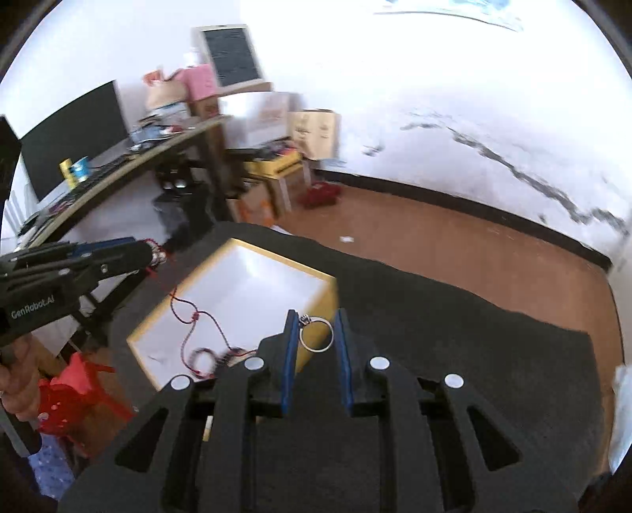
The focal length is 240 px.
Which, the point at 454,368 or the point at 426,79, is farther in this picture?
the point at 426,79

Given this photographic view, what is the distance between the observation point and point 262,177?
4.549ft

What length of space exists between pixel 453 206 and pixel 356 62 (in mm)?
1100

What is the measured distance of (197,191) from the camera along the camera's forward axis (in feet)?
3.548

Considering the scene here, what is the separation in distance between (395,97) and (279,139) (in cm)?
79.8

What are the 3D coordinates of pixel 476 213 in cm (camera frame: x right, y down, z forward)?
(102.0, -28.5, 127.9)

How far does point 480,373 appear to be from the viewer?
0.304 metres

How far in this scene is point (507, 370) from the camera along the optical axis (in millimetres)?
289

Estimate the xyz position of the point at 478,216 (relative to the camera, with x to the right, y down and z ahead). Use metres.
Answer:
(1.034, -0.272, 1.285)

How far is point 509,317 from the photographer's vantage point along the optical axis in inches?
14.35

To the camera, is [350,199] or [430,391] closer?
[430,391]

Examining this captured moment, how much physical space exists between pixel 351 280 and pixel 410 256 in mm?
764

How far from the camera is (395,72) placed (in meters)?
1.025

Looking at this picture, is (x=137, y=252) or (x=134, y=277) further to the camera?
(x=134, y=277)

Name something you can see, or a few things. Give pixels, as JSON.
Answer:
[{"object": "red plastic stool", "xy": [79, 391]}, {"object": "monitor", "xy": [75, 130]}, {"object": "thin silver ring", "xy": [316, 336]}, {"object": "red cord", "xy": [190, 316]}]

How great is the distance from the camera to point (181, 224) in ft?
3.794

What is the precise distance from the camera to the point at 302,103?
1476mm

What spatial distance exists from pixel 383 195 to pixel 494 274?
0.922 metres
